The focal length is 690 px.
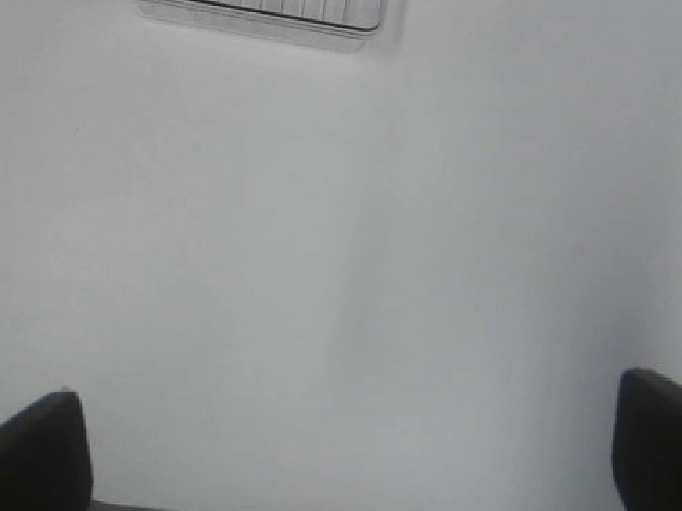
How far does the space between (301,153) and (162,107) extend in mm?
76

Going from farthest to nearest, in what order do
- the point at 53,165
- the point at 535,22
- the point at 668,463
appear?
the point at 535,22
the point at 53,165
the point at 668,463

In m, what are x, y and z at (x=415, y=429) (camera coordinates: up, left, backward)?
(-0.095, -0.041, -0.380)

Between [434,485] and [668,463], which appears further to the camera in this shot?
[434,485]

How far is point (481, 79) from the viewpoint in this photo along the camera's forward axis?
37.9 cm

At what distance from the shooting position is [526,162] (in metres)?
0.38

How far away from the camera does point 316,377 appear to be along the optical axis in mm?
374

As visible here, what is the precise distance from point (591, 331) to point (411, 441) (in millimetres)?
118

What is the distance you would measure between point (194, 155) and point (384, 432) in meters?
0.18

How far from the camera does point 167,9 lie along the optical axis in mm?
342

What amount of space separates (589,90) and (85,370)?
31.0 cm

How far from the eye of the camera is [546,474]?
38.8 centimetres

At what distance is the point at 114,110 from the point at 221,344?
13.4 centimetres

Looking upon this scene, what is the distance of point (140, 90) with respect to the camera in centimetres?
36.1

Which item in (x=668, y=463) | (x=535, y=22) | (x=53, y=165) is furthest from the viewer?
(x=535, y=22)

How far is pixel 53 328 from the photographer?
1.180 feet

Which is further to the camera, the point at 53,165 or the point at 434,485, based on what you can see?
the point at 434,485

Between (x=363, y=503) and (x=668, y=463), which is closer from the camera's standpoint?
(x=668, y=463)

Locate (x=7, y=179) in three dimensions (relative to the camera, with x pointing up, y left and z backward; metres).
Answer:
(0.039, 0.169, -0.356)

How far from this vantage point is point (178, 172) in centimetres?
36.4

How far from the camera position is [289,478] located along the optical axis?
1.226 ft

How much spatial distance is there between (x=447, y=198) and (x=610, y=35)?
0.13m

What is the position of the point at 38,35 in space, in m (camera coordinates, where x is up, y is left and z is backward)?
(0.112, 0.154, -0.355)
